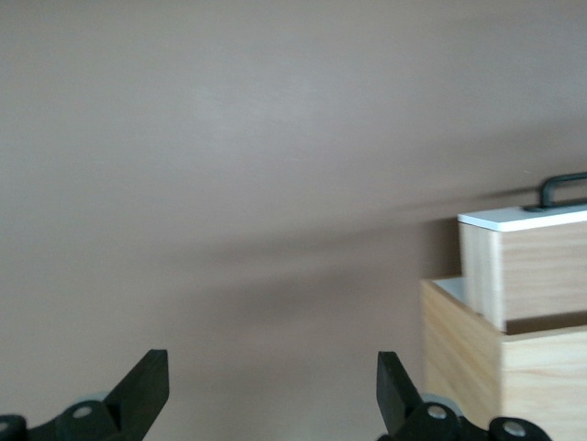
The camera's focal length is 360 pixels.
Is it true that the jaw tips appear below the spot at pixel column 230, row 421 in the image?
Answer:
No.
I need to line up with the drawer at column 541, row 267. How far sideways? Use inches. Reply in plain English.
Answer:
My estimate is 11.1 inches to the right.
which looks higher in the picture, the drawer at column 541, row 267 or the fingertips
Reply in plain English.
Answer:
In the picture, the drawer at column 541, row 267 appears higher than the fingertips.
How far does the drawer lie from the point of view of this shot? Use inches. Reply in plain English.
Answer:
Roughly 15.4 inches.
